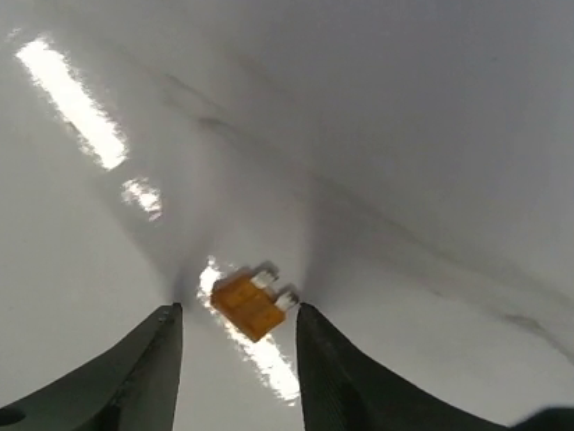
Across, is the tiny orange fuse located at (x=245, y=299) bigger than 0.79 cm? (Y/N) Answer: Y
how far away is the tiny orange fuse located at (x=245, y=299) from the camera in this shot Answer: It's about 15 cm away.
